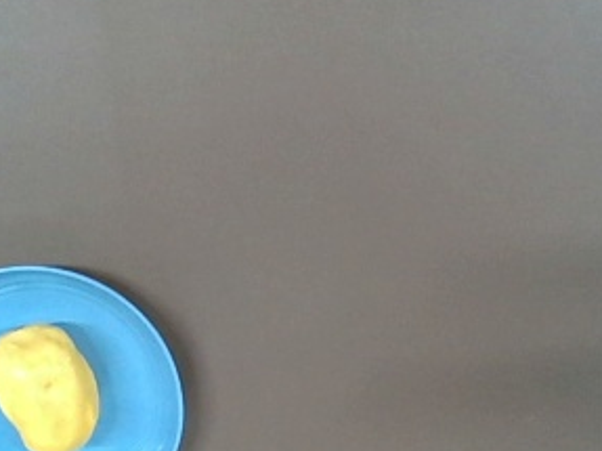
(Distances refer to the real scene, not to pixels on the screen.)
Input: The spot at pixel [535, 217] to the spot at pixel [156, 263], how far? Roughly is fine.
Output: 260 mm
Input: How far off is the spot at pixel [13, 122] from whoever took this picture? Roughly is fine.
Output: 536 mm
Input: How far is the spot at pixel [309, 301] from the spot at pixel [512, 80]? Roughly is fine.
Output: 199 mm
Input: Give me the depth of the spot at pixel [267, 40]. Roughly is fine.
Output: 534 mm
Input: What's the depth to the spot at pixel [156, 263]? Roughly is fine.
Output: 552 mm
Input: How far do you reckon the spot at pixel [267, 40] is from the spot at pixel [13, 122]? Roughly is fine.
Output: 176 mm
